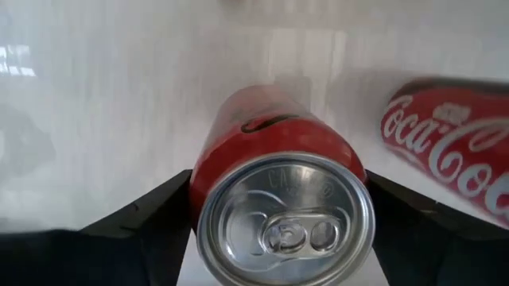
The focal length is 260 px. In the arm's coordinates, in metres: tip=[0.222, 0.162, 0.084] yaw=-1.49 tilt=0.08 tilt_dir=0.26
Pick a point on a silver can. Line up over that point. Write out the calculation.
Silver can: pixel (285, 234)
Where the gripper would land: (278, 185)
Offset right in the image ≈ 0.000 m
Offset up in the image ≈ -0.002 m
Image right, in the arm's axes = (cos(yaw), sin(yaw)) = (cos(-1.49), sin(-1.49)) = (0.081, -0.997)
Image up, in the arm's axes = (-sin(yaw), cos(yaw)) = (0.997, 0.081)
Move = offset right * image right + offset up * image up = 0.000 * (0.081, -0.997) + (-0.002) * (0.997, 0.081) = (-0.002, 0.000) m
New position = tip + move = (0.222, 0.162) + (-0.002, 0.000) = (0.220, 0.162) m
Length of the move = sqrt((-0.002)^2 + 0.000^2) = 0.002 m
Lined up already (within 0.02 m)? 0.002 < 0.02, so yes
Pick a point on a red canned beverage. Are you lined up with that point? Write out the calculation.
Red canned beverage: pixel (281, 206)
Where the gripper would land: (278, 185)
Offset right in the image ≈ -0.001 m
Offset up in the image ≈ 0.007 m (measured parallel to the ground, though from here the point appears below the landing spot)
Image right, in the arm's axes = (cos(yaw), sin(yaw)) = (cos(-1.49), sin(-1.49)) = (0.081, -0.997)
Image up, in the arm's axes = (-sin(yaw), cos(yaw)) = (0.997, 0.081)
Move = offset right * image right + offset up * image up = -0.001 * (0.081, -0.997) + 0.007 * (0.997, 0.081) = (0.007, 0.002) m
New position = tip + move = (0.222, 0.162) + (0.007, 0.002) = (0.229, 0.164) m
Length of the move = sqrt(0.007^2 + 0.002^2) = 0.007 m
Lined up (within 0.02 m)? 0.007 < 0.02, so yes
